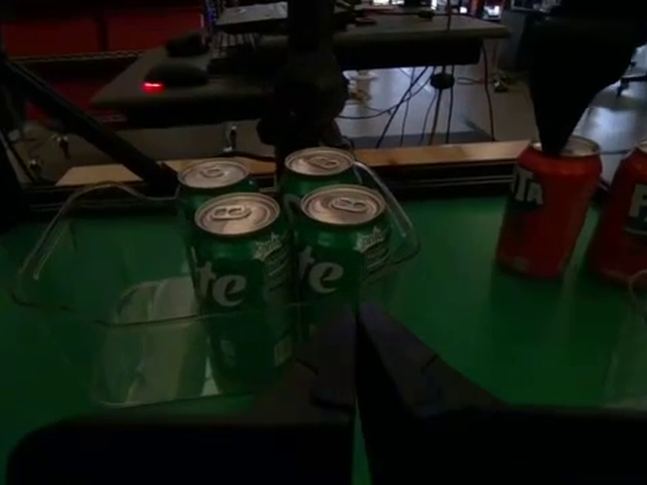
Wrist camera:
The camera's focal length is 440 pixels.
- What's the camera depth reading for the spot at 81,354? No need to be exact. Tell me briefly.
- That's 35 centimeters.
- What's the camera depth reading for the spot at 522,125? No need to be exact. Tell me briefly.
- That's 319 centimeters.
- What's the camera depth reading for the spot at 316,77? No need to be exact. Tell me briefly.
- That's 47 centimeters.
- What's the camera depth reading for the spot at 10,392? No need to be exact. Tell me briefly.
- That's 31 centimeters.
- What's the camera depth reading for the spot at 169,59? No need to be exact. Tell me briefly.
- That's 106 centimeters.
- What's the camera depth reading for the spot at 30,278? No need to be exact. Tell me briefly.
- That's 27 centimeters.
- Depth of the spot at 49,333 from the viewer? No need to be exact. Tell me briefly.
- That's 37 centimeters.
